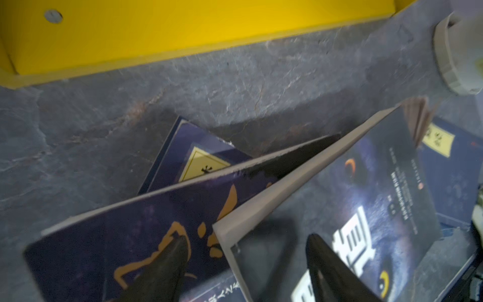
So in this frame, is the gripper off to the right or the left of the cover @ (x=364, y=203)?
Left
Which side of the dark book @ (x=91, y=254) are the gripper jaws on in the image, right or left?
Right
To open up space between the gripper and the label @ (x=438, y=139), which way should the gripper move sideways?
Left
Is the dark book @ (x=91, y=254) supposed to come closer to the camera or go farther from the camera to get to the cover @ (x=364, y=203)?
Farther
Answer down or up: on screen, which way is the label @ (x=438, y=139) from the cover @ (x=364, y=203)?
Up
